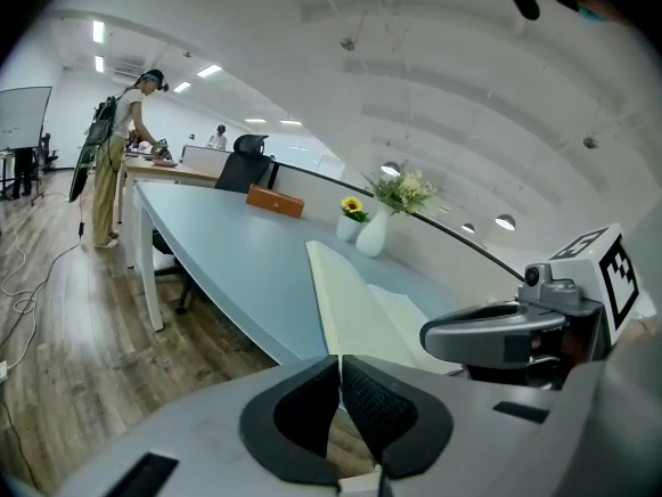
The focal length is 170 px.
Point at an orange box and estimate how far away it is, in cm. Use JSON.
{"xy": [278, 201], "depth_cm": 68.4}
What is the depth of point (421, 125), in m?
3.027
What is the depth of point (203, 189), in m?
0.580
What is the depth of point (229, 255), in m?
0.256
